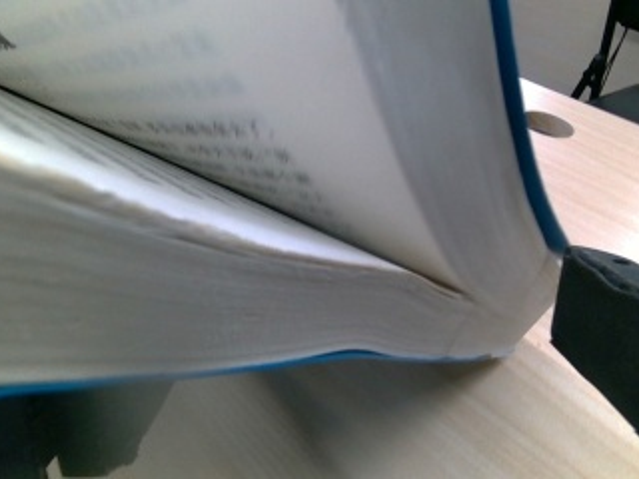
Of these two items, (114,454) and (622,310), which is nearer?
(622,310)

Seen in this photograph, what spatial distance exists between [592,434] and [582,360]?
126mm

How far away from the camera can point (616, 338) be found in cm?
7.6

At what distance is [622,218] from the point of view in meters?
0.293

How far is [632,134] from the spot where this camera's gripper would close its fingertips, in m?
0.408

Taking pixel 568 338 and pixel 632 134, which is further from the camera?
pixel 632 134

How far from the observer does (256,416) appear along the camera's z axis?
174 millimetres

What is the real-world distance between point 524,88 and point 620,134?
10.5 centimetres

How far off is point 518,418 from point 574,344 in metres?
0.113

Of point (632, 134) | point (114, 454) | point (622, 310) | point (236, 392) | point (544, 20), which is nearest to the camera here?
point (622, 310)

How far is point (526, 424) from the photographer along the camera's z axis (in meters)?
0.180

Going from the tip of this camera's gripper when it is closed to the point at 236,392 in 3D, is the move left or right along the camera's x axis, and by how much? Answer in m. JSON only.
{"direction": "left", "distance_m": 0.047}

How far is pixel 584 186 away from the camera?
31.8 centimetres

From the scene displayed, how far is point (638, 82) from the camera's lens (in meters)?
1.211

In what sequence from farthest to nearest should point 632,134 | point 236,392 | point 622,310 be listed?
point 632,134 → point 236,392 → point 622,310

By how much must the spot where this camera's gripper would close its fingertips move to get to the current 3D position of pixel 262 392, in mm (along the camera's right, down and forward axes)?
(-36, 57, 70)

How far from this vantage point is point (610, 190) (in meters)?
0.318

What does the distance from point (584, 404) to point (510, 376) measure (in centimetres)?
3.3

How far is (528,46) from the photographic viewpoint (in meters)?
1.396

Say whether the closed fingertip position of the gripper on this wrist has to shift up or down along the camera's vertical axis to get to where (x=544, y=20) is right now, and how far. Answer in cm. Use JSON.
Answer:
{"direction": "up", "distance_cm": 69.4}

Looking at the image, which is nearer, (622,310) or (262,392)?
(622,310)

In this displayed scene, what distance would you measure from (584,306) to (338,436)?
0.117 metres

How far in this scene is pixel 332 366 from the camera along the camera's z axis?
19.4 centimetres

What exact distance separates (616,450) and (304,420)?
130 mm

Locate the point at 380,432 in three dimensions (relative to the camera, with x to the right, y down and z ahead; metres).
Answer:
(0.025, 0.078, 0.174)

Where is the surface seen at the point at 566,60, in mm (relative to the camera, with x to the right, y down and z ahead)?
(778, -564, 1331)

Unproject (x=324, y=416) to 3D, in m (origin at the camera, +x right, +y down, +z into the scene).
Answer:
(0.002, 0.072, 0.177)
